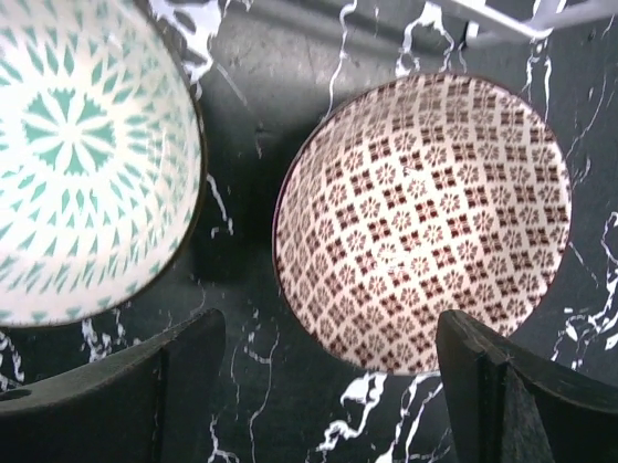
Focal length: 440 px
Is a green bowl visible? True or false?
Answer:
True.
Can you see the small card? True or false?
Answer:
False.
